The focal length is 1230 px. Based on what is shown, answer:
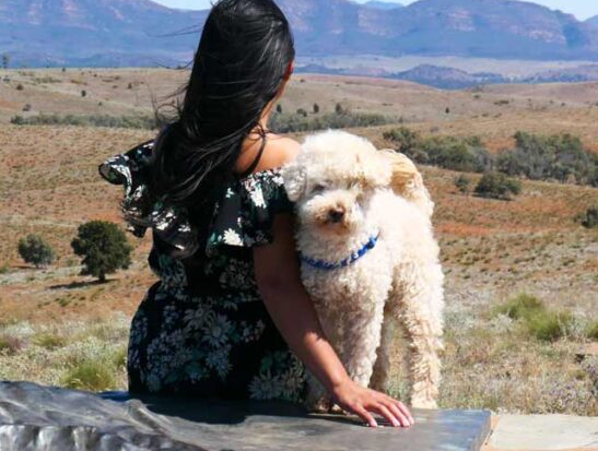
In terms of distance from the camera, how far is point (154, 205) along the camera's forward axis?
4.14m

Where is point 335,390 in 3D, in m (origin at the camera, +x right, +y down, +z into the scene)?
(0.11, 0.52, 3.87)

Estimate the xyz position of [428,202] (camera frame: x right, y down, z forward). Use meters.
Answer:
(0.46, -0.08, 4.40)

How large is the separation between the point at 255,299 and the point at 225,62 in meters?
0.82

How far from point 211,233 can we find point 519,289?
18.4 m

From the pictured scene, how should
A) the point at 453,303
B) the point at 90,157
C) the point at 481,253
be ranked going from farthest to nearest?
the point at 90,157
the point at 481,253
the point at 453,303

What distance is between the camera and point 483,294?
69.2ft

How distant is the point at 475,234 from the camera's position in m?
46.8

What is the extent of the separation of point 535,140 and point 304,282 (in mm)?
73870

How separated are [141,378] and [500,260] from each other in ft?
92.6

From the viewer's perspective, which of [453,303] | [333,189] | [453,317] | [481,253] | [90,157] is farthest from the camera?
[90,157]

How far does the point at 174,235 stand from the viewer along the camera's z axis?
4095 mm

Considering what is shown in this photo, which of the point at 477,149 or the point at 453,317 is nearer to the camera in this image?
the point at 453,317

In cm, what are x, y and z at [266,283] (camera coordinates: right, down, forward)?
(-10, 18, 391)

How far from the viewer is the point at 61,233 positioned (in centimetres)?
4856

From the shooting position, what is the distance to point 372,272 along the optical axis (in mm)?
3982

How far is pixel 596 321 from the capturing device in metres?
13.0

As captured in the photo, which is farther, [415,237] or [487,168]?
[487,168]

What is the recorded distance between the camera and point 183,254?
13.4 ft

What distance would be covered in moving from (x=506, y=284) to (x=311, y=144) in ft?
71.0

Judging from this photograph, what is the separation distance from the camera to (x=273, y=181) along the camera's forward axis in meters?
3.92

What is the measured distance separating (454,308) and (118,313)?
599 cm

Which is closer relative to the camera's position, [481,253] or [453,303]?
[453,303]
